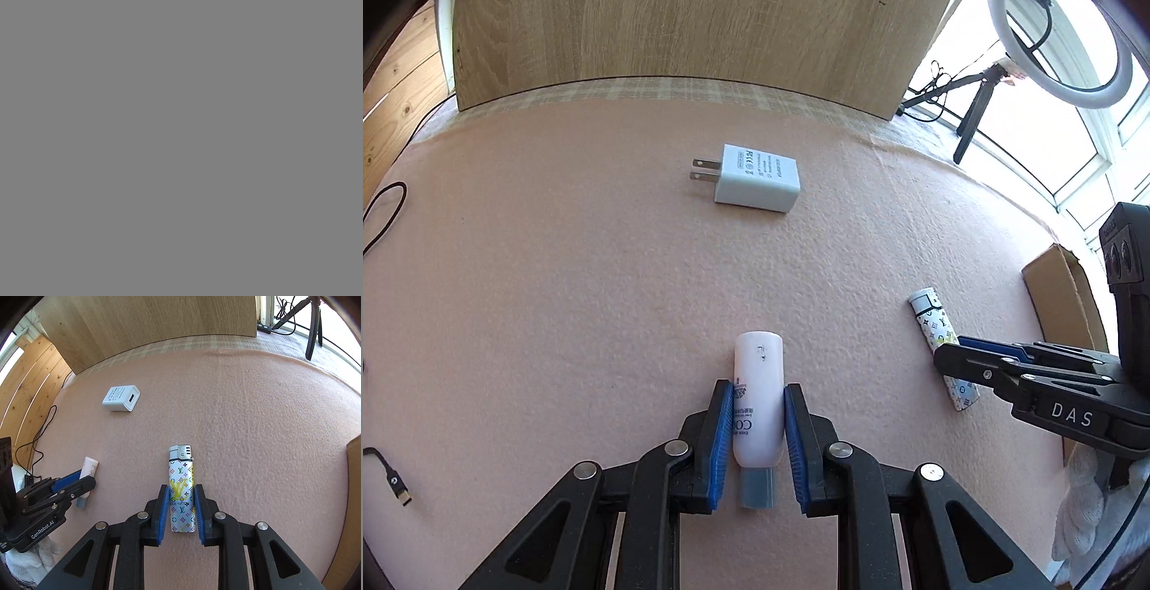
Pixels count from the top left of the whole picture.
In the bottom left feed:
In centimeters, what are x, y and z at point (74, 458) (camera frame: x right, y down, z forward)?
(-18.6, 1.0, 19.0)

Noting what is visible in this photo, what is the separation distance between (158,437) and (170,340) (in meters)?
0.24

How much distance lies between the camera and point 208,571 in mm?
99

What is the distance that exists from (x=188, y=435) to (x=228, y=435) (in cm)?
4.2

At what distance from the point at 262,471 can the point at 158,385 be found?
17.4cm

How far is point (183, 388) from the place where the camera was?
17.0cm

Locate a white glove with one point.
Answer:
(29, 562)

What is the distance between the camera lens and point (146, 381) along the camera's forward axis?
195 mm

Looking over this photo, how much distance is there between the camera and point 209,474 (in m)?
0.13

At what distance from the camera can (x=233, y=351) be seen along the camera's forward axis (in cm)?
17.2

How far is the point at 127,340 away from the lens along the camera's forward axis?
0.773 ft

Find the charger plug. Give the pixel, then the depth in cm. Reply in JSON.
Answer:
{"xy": [121, 399], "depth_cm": 16.3}

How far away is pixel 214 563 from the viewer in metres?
0.10

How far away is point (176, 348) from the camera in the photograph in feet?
0.69

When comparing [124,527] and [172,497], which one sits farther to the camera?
[172,497]

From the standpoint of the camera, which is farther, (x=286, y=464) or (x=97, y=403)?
(x=97, y=403)

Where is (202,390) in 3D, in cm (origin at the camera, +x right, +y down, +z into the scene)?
(2.7, -7.8, 16.1)

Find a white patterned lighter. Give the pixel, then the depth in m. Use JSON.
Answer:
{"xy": [181, 488], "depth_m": 0.119}

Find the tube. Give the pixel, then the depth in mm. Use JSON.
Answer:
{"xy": [89, 466], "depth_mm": 154}

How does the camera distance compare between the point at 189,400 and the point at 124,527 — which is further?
the point at 189,400

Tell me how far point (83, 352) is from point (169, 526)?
47.7cm
